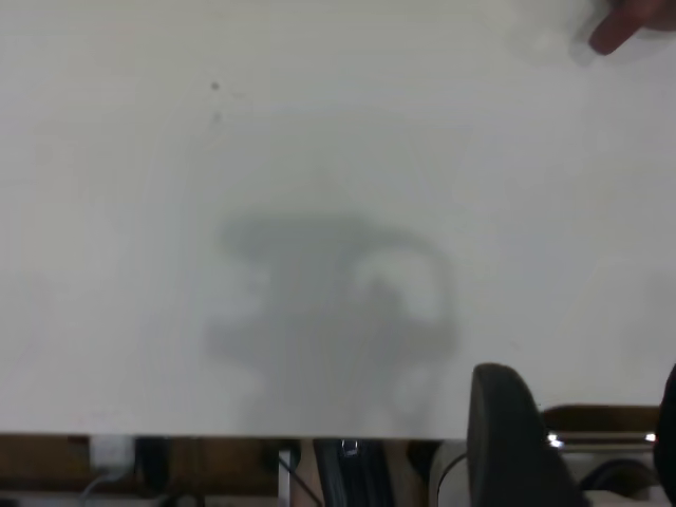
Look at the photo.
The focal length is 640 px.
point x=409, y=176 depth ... 43.4 centimeters
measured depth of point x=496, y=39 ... 43.0 centimeters
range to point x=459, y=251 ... 43.4 centimeters
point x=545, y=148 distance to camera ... 43.0 centimeters
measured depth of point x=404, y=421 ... 43.9 centimeters
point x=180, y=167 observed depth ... 43.9 centimeters
